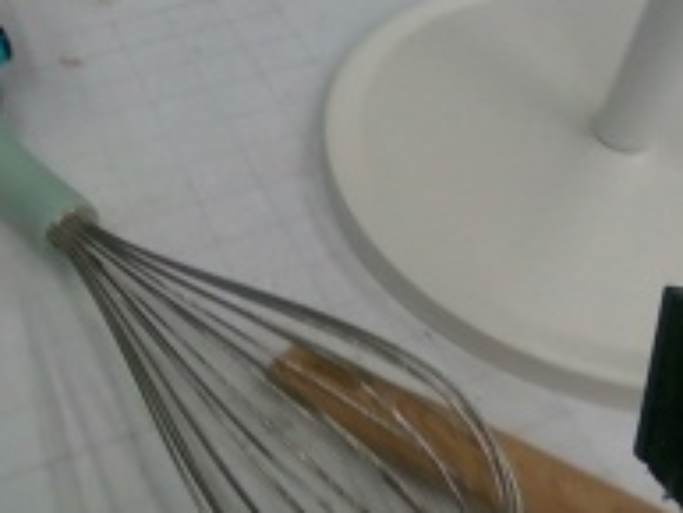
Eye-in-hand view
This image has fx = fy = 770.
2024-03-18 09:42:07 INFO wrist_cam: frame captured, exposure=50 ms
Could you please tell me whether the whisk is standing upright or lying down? The whisk is lying down.
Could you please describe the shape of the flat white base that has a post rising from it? The base is round, like a disc.
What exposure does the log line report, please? 50 ms
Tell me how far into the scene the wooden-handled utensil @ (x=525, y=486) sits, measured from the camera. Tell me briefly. The scene depth at the wooden-handled utensil @ (x=525, y=486) is 189mm.
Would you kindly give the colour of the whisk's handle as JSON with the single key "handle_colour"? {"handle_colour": "light green"}
